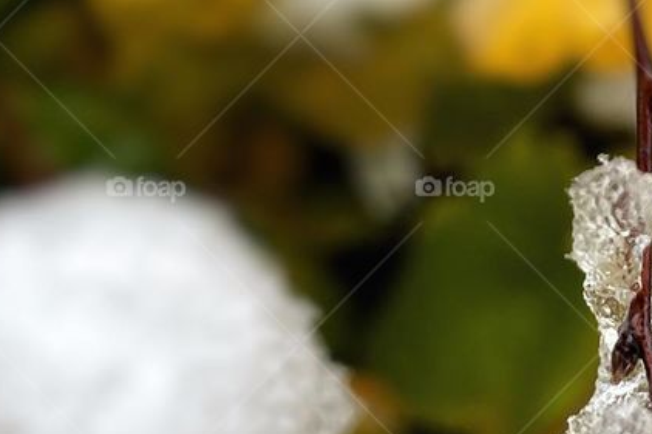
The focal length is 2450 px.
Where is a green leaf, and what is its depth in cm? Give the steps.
Pixel: (493, 297)
Opposite edges: (465, 428), (521, 135)
Apparent size = sqrt((521 - 465)^2 + (428 - 135)^2) = 298 px
Real size: about 3.5 cm
Distance from the camera = focal length * real size / apparent size = 2450 * 3.5 / 298 = 28.8 cm
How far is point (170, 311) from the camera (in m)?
0.294
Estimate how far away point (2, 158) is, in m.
0.341
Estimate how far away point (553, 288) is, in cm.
28.2
